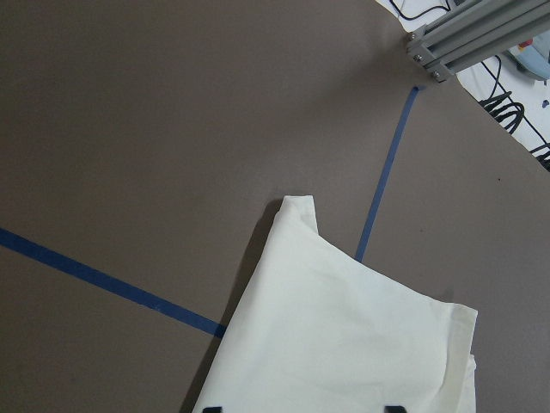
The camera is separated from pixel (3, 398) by 25.0 cm.
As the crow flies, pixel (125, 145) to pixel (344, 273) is 23.0 cm.
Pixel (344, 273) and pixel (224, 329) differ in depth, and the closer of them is pixel (224, 329).
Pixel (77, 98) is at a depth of 29.3 cm.
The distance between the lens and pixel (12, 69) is 27.5 cm.
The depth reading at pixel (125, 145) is 30.6 cm.
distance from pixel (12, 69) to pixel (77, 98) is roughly 4.4 cm
